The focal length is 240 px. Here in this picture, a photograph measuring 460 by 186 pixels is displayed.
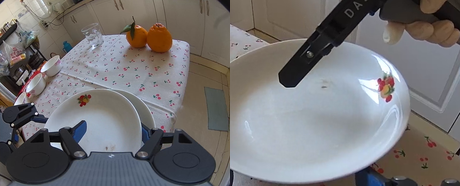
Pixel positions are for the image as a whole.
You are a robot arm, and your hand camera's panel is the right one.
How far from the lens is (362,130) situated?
172 millimetres

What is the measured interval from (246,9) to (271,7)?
19.4 cm

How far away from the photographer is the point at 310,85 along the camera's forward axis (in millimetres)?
217

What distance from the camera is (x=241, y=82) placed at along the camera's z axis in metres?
0.198

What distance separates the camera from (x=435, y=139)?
0.912 metres

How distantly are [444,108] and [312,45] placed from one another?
2.641 feet

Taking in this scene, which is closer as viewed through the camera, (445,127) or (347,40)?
(445,127)

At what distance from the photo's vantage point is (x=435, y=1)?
178 mm

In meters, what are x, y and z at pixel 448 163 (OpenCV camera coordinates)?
(0.115, 0.072, 0.229)

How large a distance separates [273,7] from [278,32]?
150 millimetres

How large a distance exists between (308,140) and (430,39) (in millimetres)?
147

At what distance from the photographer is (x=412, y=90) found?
36.11 inches

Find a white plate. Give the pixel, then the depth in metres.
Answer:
[297,125], 0.176 metres

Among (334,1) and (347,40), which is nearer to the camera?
(334,1)

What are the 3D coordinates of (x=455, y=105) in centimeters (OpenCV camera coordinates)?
(42.0, 3.7, 81.8)

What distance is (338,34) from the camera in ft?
0.520

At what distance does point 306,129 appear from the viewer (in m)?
0.174

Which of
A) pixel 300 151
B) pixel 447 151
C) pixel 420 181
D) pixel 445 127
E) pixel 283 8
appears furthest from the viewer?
pixel 283 8
